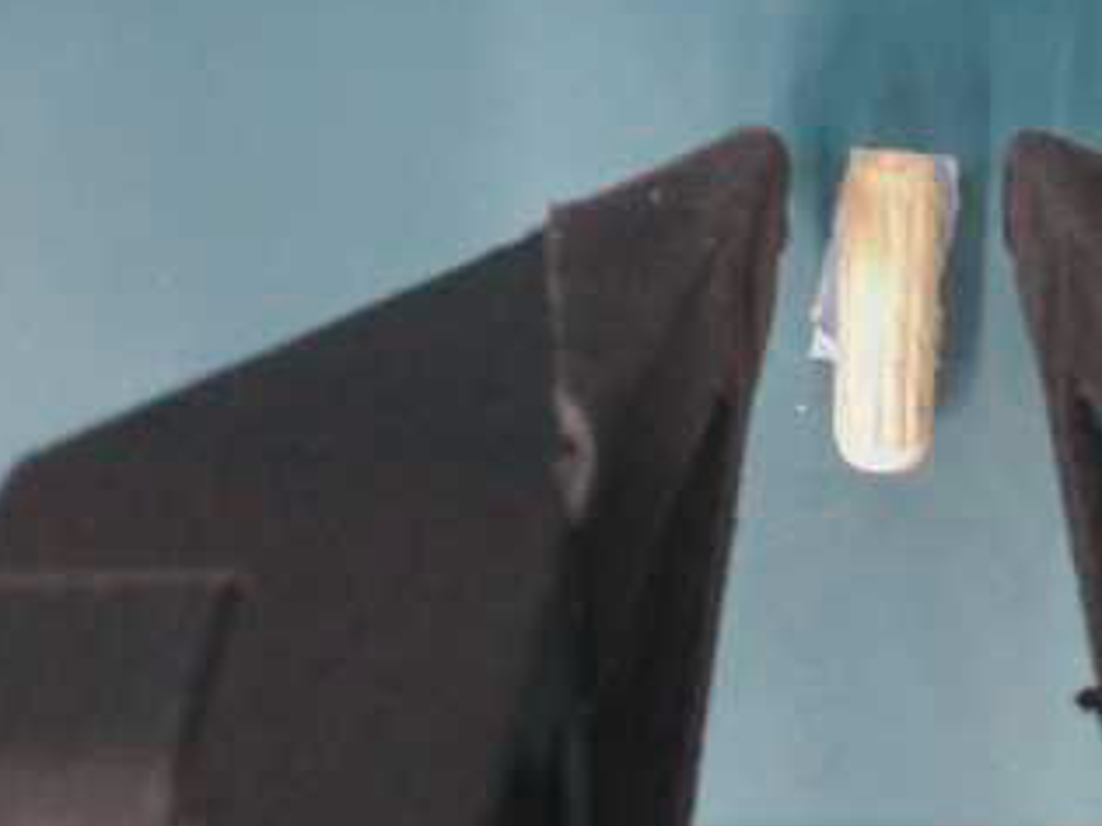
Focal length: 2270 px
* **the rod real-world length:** 24mm
